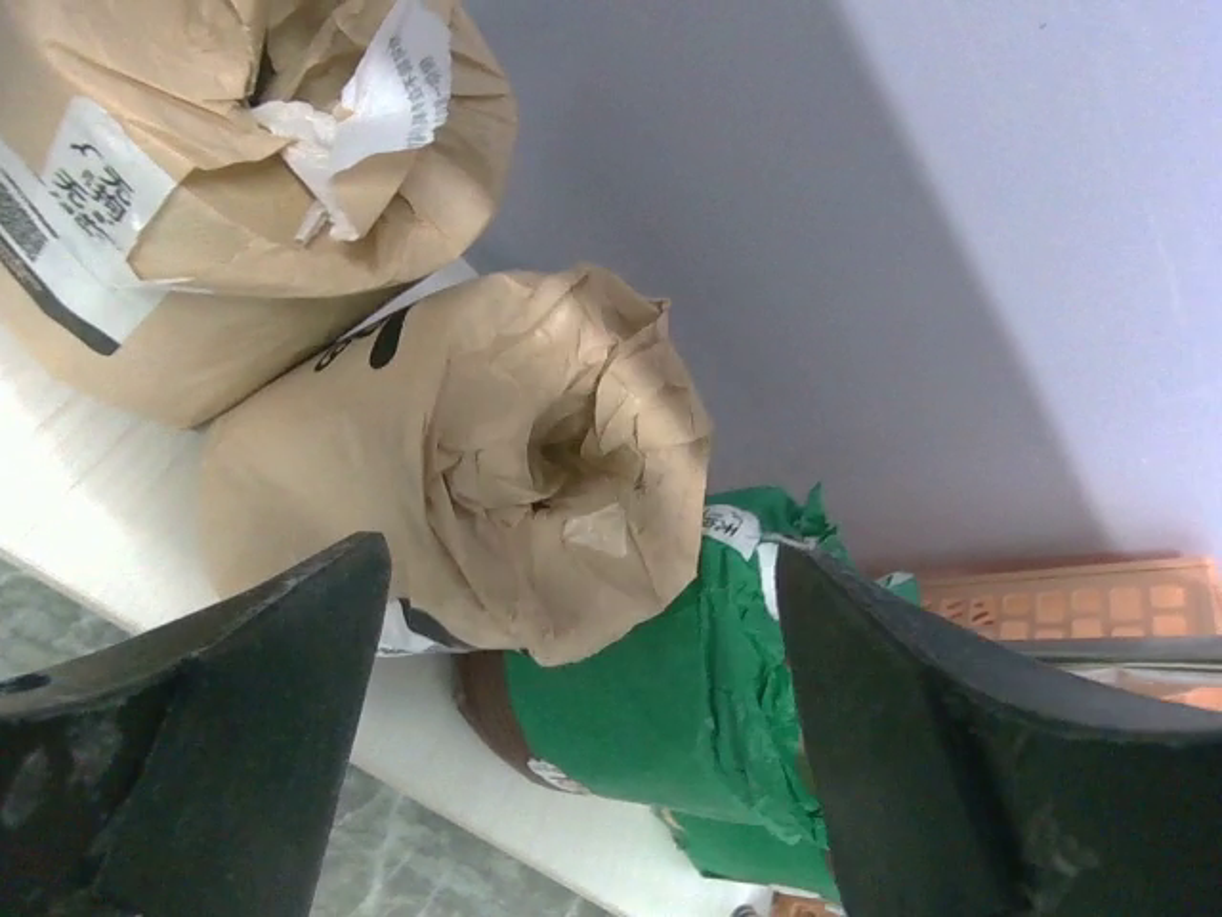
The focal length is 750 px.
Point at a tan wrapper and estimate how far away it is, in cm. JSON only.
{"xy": [510, 428], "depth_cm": 17.6}
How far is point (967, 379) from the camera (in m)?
0.402
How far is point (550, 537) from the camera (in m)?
0.194
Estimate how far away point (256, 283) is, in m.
0.146
